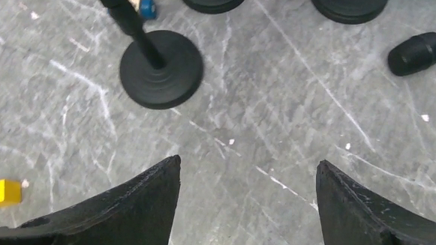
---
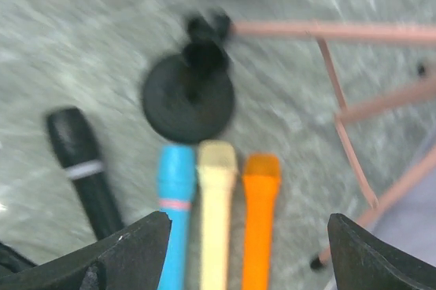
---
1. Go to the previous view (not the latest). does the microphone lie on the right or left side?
right
